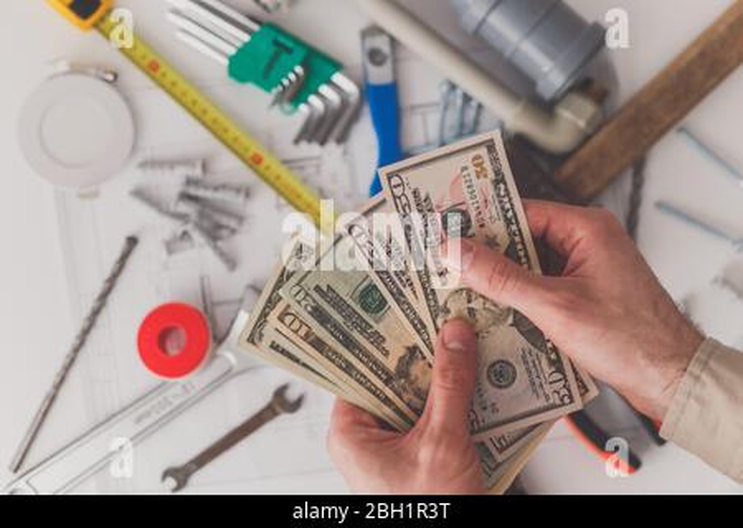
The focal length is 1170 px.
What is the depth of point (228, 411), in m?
0.74
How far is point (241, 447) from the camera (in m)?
0.75
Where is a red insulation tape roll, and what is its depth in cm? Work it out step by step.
Location: (174, 340)
Edges: (154, 373), (194, 307)
Size in the image = √((194 - 154)² + (373 - 307)²) = 77 px
Physical size ≈ 4.8 cm
Distance from the camera = focal length · physical size / size in the image = 1170 · 4.8 / 77 = 72.9 cm
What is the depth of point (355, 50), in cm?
75.1
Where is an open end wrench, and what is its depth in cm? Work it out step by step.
Location: (233, 438)
Edges: (162, 480), (302, 396)
Size in the image = √((302 - 162)² + (480 - 396)²) = 163 px
Physical size ≈ 10.4 cm
Distance from the camera = focal length · physical size / size in the image = 1170 · 10.4 / 163 = 74.7 cm
